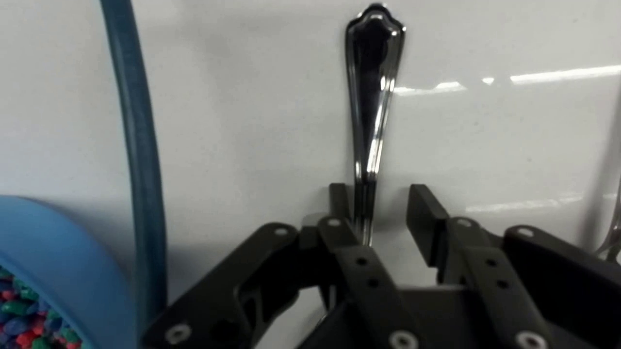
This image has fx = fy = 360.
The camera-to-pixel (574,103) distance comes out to 6.4 in.
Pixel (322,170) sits 6.8 in from the camera.
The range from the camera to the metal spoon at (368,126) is 6.5 in.
